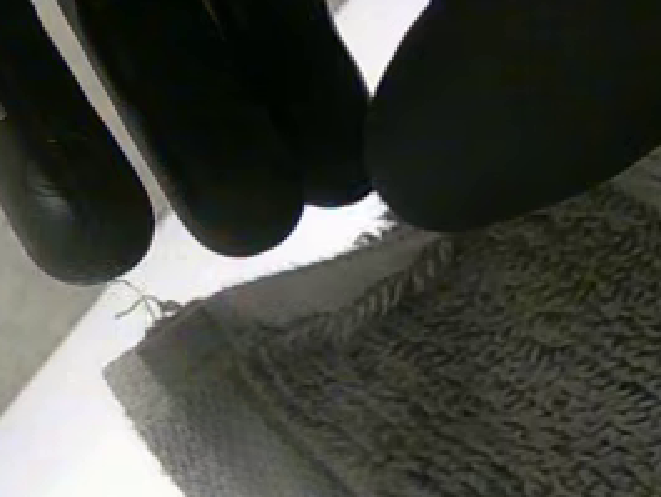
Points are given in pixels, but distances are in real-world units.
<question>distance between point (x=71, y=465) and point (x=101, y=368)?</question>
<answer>2.5 inches</answer>
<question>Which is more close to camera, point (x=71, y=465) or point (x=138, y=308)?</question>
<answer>Point (x=71, y=465)</answer>
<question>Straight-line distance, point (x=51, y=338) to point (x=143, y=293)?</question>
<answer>3.0 inches</answer>
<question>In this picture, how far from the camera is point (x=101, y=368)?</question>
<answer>19.7 inches</answer>
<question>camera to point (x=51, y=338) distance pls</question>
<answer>22.3 inches</answer>
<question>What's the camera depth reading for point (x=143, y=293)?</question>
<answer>20.8 inches</answer>
